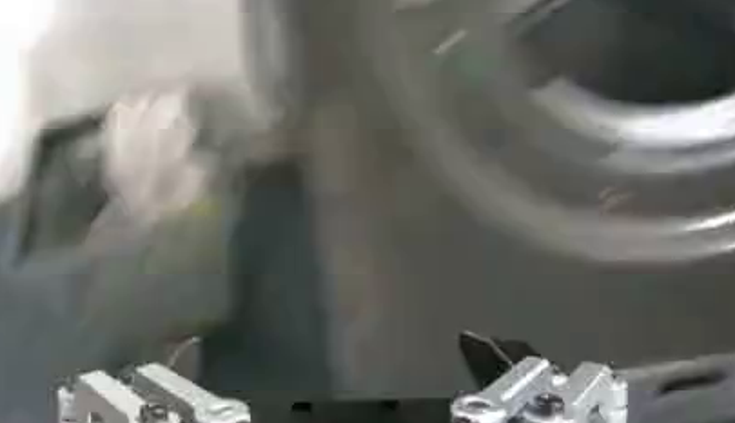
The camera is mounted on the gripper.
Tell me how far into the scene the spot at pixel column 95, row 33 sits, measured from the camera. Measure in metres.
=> 1.130 metres
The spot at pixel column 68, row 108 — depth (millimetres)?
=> 1188 millimetres
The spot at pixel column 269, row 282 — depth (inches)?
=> 40.6 inches
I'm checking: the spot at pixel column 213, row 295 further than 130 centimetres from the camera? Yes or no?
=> No
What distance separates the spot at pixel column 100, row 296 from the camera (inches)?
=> 39.4 inches
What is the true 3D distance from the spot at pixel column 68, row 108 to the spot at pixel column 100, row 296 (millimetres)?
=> 439 millimetres
